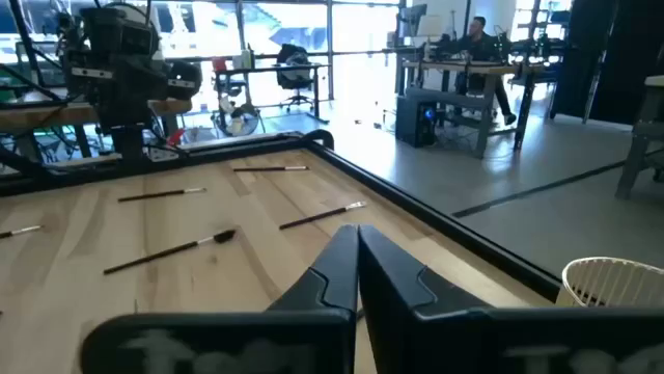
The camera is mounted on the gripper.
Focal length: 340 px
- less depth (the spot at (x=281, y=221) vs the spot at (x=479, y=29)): The spot at (x=281, y=221).
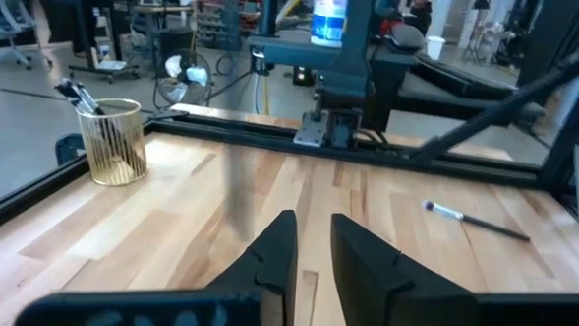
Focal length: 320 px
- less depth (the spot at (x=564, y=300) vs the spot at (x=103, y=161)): The spot at (x=564, y=300).
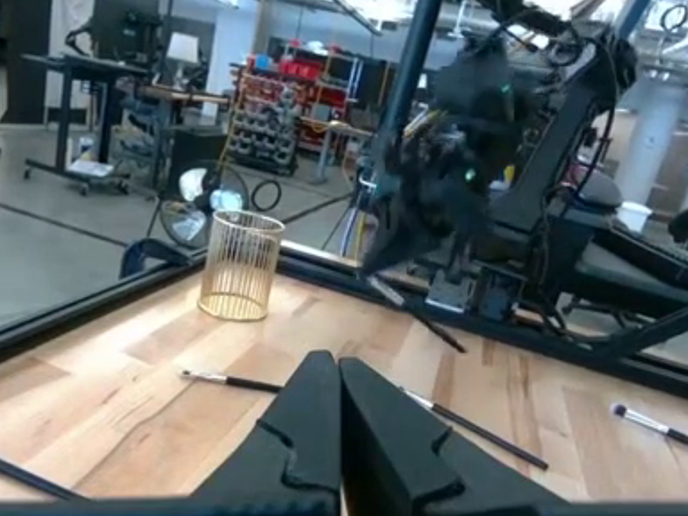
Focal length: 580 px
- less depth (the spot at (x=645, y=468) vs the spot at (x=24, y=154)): The spot at (x=645, y=468).
